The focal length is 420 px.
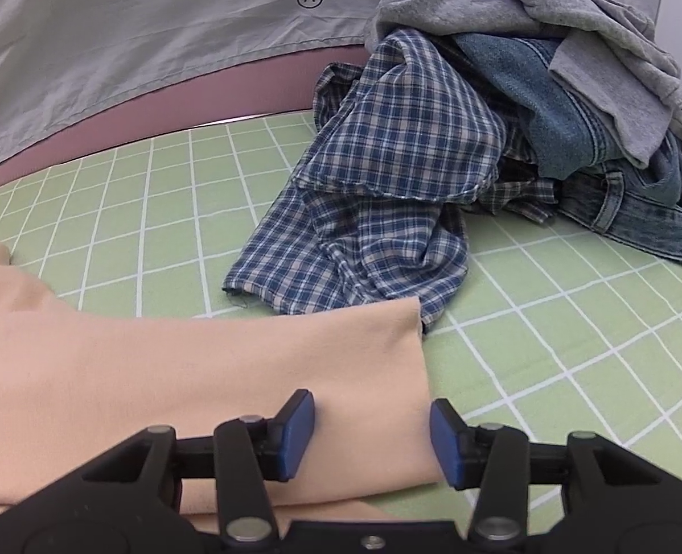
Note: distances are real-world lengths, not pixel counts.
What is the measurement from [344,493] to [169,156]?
1.057ft

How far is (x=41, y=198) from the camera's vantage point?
0.305 metres

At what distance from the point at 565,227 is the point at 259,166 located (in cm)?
23.4

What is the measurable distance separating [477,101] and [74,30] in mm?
378

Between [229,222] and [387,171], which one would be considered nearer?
[387,171]

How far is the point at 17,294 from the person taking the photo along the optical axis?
0.211 meters

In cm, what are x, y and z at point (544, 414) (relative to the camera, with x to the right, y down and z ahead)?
(8.7, 5.9, 16.2)

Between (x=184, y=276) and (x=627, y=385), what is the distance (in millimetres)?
241

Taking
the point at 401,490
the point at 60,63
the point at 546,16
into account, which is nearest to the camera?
the point at 401,490

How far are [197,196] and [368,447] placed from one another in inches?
8.75

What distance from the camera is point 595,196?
0.258 metres

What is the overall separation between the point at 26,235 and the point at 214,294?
0.627 ft

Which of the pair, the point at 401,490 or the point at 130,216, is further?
the point at 130,216

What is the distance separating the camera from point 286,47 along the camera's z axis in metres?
0.399

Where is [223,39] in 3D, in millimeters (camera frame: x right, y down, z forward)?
(-123, -242, 374)

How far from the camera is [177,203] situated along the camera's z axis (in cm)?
28.5

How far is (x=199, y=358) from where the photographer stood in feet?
0.561

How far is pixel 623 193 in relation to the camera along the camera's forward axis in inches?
9.53

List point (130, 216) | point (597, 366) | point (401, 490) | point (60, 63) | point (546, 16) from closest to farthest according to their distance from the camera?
point (401, 490) → point (597, 366) → point (546, 16) → point (130, 216) → point (60, 63)

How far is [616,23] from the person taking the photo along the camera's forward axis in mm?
191

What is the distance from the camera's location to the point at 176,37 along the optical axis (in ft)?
1.163

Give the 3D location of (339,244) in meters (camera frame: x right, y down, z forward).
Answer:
(-0.001, -0.018, 0.232)

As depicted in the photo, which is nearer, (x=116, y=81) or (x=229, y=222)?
(x=229, y=222)
